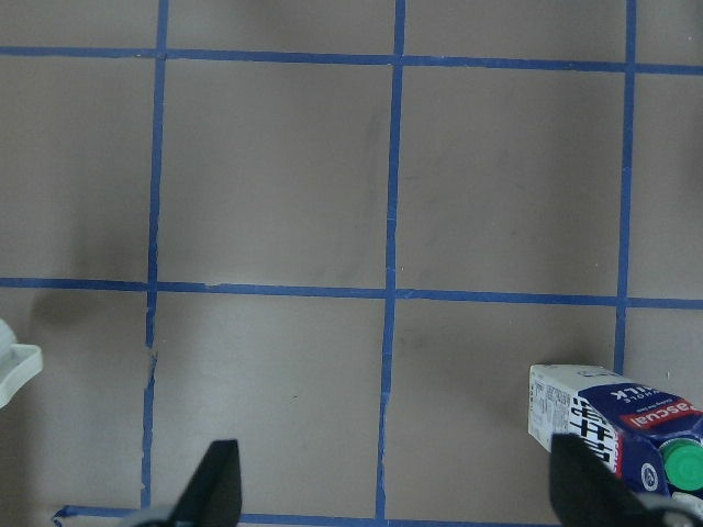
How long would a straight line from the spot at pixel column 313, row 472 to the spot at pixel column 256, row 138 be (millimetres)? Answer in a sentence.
My estimate is 348 millimetres.

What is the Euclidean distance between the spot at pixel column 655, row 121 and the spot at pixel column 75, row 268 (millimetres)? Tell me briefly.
Close to 611 millimetres.

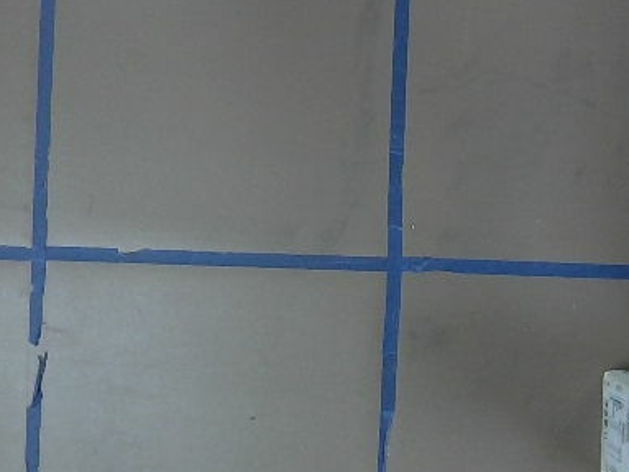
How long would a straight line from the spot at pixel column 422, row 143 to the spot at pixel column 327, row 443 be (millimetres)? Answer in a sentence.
My estimate is 216 millimetres.

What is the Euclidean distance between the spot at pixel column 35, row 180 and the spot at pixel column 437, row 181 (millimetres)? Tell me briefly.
Close to 276 millimetres.

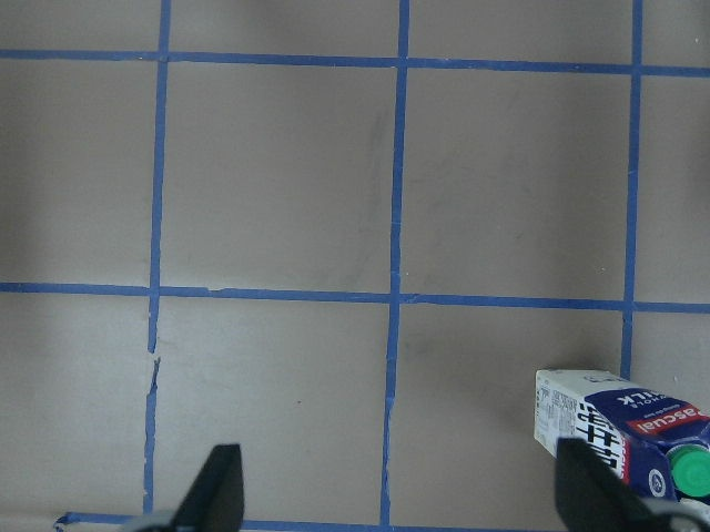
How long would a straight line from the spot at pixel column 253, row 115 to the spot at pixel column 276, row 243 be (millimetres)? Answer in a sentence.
My estimate is 131 millimetres.

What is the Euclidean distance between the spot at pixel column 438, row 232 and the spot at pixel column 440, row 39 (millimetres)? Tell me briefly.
Close to 193 millimetres.

